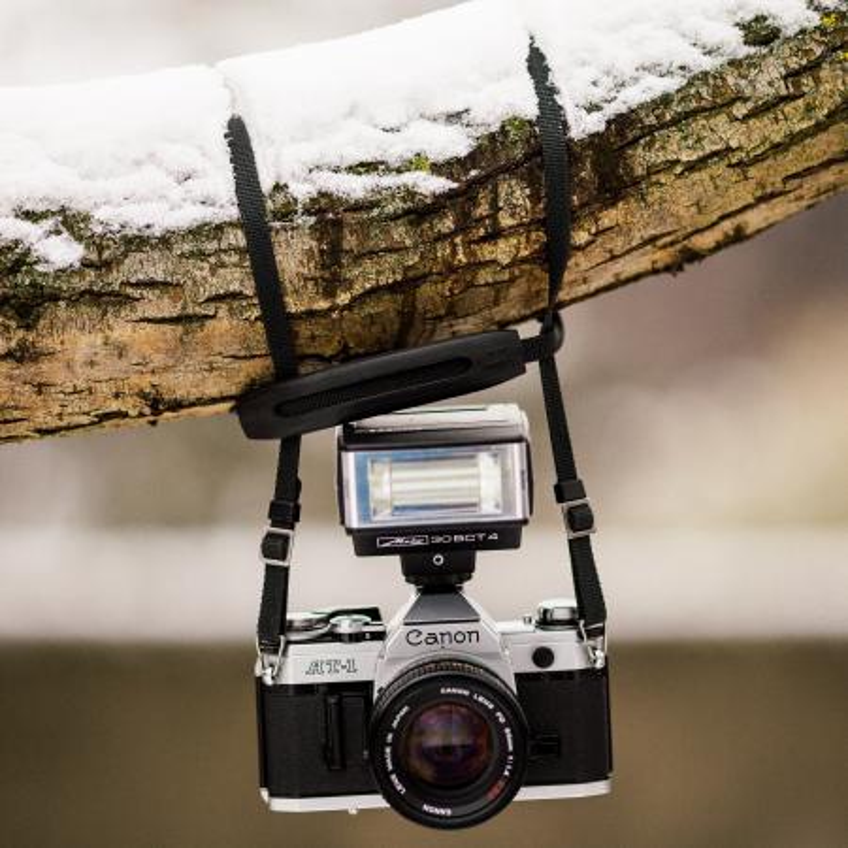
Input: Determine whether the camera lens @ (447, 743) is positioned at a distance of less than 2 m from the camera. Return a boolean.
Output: true
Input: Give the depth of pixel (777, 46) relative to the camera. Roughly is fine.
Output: Pixel (777, 46) sits about 0.79 m away.
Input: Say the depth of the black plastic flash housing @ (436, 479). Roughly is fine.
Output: Somewhere near 0.84 m.
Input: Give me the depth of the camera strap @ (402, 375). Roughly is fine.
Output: Its depth is about 0.79 m.
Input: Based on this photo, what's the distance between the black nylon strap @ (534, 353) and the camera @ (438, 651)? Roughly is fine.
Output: roughly 0.13 m
